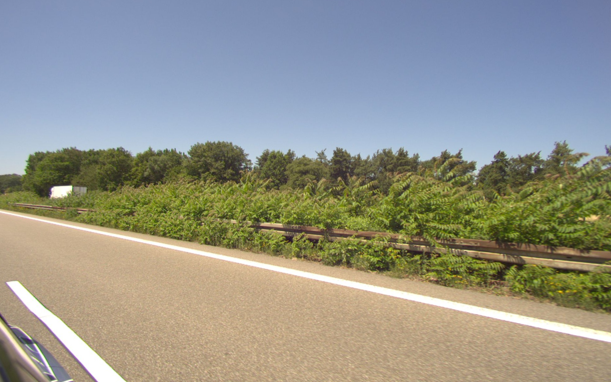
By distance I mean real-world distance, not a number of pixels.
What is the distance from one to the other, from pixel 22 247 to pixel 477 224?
11729 mm

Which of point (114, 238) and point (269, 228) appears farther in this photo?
point (114, 238)

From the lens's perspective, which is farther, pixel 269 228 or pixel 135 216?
pixel 135 216

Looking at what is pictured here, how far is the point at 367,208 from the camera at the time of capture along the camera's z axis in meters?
8.64

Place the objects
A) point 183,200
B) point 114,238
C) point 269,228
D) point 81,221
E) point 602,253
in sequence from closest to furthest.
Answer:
point 602,253 → point 269,228 → point 114,238 → point 183,200 → point 81,221

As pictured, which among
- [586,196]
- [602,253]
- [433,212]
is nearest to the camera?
[602,253]

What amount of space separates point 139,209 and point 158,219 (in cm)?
233

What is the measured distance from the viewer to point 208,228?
402 inches

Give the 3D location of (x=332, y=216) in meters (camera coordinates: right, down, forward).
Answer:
(0.66, 0.61, 7.87)

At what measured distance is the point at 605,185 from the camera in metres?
5.47

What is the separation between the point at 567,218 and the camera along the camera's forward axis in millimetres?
5339

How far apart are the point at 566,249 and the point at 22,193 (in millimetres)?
50346

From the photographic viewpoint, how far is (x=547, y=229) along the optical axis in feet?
18.4

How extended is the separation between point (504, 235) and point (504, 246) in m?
0.24

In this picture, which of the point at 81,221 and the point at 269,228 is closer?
the point at 269,228

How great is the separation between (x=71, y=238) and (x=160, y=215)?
291 centimetres

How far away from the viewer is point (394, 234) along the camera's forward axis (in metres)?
6.46

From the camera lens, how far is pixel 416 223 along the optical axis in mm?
6121

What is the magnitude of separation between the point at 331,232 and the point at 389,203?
1.48 metres

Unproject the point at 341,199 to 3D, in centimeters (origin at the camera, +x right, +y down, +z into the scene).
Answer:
(87, 22, 807)

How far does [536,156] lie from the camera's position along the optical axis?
7912cm

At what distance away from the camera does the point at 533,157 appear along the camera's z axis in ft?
262

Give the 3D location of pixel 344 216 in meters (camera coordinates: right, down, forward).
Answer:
(0.92, 0.58, 7.72)
